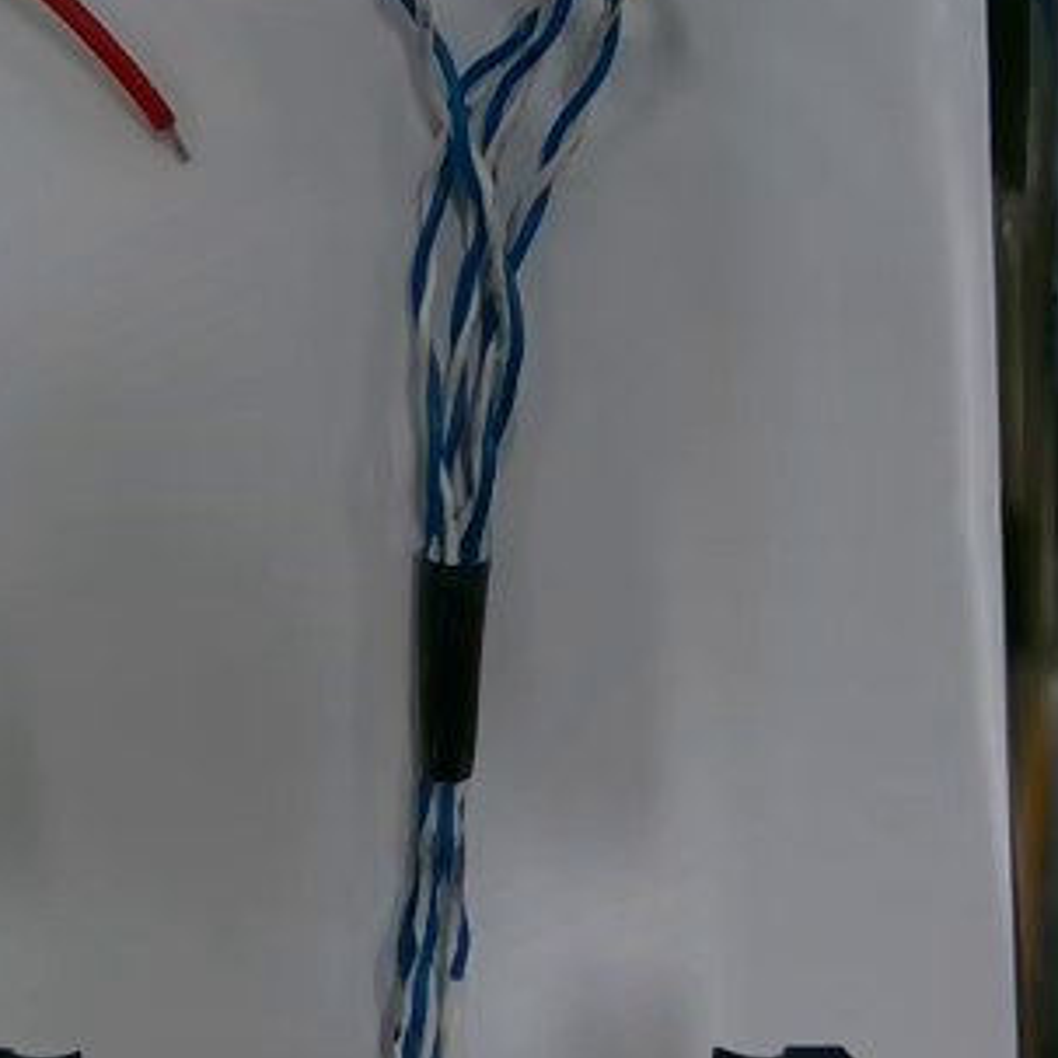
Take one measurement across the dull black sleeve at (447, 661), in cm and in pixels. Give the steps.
Actual size ≈ 2.0 cm
Endpoints: (442, 784), (452, 568)
Size in the image = √((452 − 442)² + (784 − 568)²) = 216 px
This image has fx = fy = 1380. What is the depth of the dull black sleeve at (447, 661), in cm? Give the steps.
Depth = focal length × actual size / size in the image = 1380 × 2.0 / 216 = 12.8 cm
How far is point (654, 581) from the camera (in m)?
0.120
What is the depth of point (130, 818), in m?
0.122
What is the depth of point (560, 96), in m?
0.112
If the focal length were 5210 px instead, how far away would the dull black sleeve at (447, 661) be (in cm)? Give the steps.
Depth = focal length × actual size / size in the image = 5210 × 2.0 / 216 = 48.2 cm
